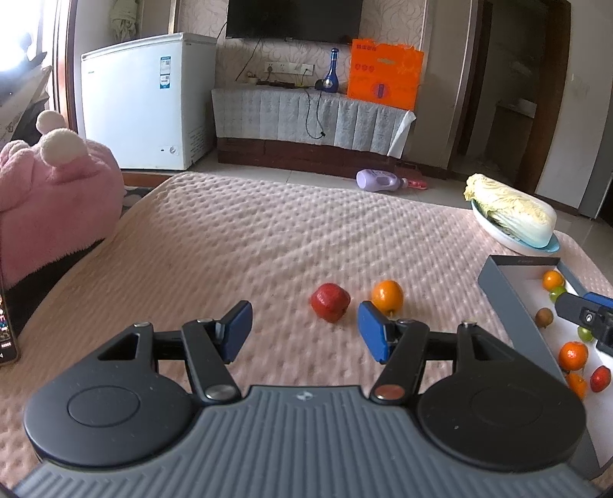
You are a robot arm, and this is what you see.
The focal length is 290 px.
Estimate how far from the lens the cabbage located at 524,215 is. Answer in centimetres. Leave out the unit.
39.2
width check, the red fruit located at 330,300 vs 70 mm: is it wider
No
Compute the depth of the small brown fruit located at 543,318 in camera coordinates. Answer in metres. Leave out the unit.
0.251
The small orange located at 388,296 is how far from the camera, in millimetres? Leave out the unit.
264
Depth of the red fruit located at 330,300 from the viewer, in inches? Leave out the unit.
9.8
